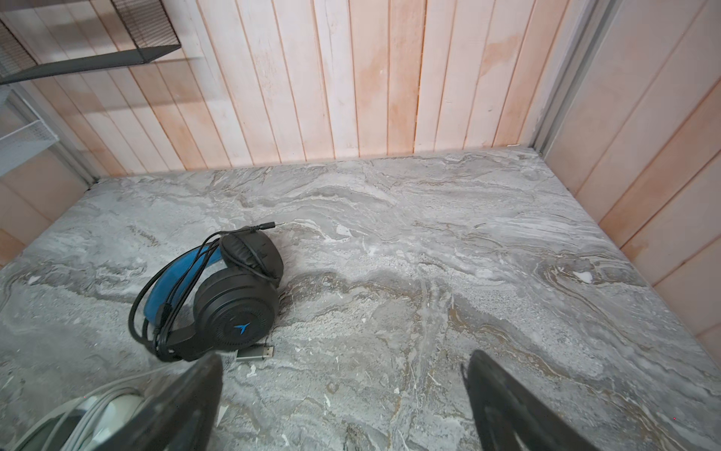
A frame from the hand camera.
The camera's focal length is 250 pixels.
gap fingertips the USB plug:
28.9 cm
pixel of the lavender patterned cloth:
not in frame
